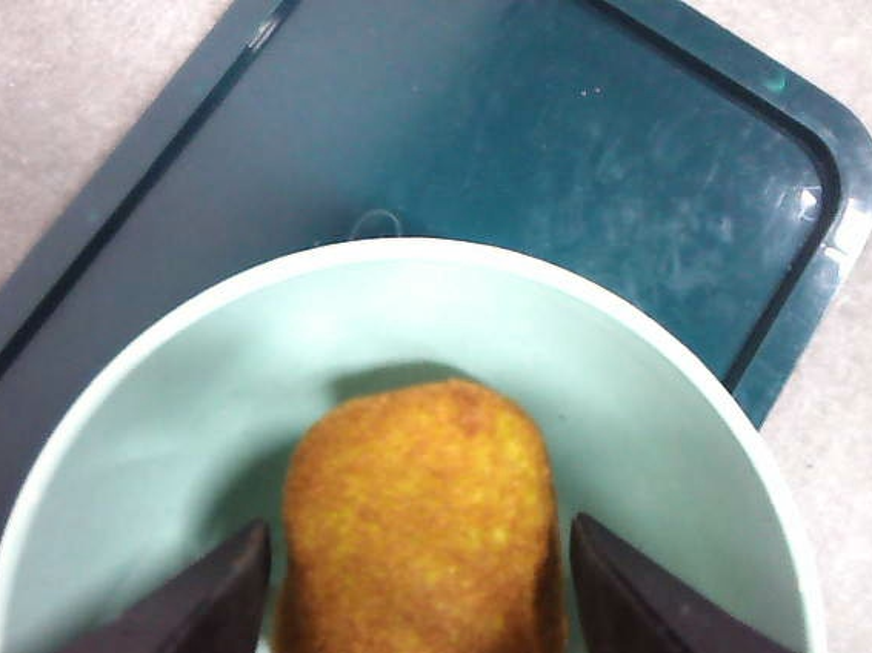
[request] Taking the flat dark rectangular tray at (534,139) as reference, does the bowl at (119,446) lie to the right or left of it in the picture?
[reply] Left
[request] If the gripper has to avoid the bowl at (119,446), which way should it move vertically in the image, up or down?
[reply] Down
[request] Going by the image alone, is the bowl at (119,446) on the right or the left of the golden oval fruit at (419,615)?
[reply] Left
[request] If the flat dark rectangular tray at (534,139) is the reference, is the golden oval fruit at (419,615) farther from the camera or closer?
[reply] Closer
